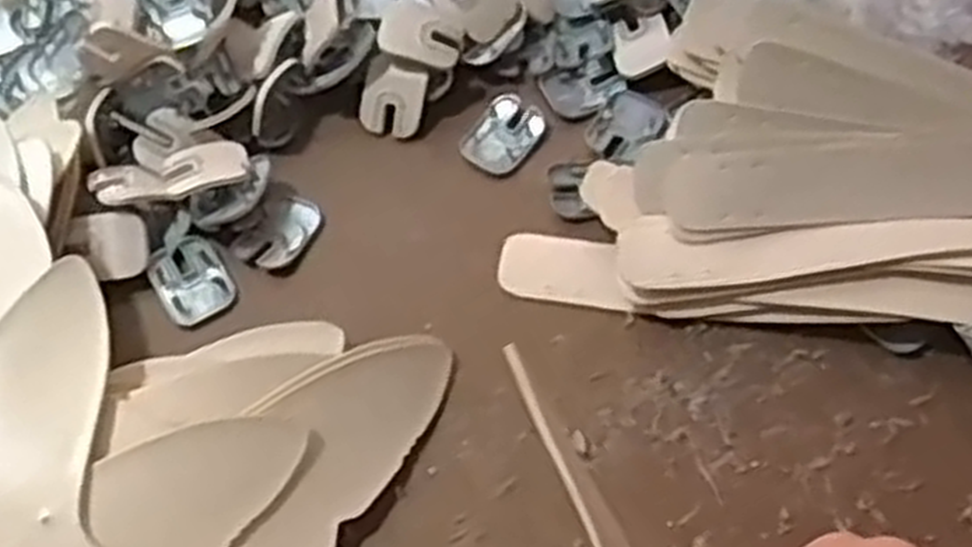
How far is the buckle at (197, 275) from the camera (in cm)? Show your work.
Edges: (173, 215), (229, 310)
Physical span ≈ 4.9 cm
Span in the image = √((229 - 173)² + (310 - 215)²) = 110 px
Focal length ≈ 1070 px
Depth = focal length × physical span / span in the image = 1070 × 4.9 / 110 = 47.7 cm
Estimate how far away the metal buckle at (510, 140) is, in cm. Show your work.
Edges: (531, 103), (479, 171)
Physical span ≈ 4.1 cm
Span in the image = √((531 - 479)² + (171 - 103)²) = 86 px
Depth = focal length × physical span / span in the image = 1070 × 4.1 / 86 = 51.0 cm
